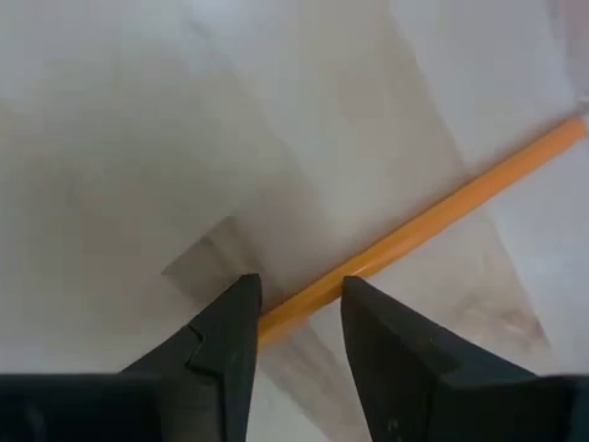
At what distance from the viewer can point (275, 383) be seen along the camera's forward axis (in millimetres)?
117

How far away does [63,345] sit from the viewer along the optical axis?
9.1cm

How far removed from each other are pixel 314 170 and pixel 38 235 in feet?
0.22

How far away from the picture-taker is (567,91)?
126 millimetres

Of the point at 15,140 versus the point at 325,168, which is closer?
the point at 15,140

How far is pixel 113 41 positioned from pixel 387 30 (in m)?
0.06

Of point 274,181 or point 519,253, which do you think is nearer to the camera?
point 274,181

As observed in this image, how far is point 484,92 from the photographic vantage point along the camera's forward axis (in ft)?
0.38

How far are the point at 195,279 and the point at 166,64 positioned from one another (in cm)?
5.1

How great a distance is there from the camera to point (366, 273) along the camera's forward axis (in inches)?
4.50

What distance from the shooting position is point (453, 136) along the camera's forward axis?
115 millimetres

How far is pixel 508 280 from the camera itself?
139 millimetres

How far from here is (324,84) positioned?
0.321 feet

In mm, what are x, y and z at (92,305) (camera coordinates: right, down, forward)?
(-49, 20, 92)

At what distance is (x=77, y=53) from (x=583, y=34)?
13.6cm

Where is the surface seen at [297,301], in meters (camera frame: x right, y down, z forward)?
(0.001, 0.022, 0.109)
